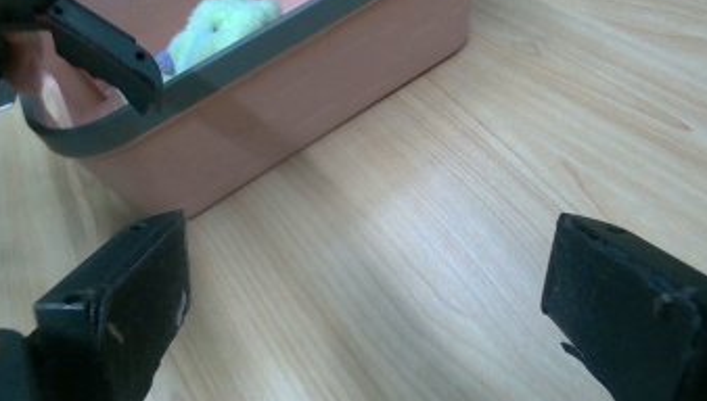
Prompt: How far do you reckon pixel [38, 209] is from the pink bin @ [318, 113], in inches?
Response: 8.0 in

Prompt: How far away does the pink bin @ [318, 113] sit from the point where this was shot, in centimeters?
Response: 26.5 cm

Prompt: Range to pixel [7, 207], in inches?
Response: 11.7 in

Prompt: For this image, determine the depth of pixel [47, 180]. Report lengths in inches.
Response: 12.1 in

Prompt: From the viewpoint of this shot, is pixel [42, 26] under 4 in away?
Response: no

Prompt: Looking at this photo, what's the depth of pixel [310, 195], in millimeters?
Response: 259 mm

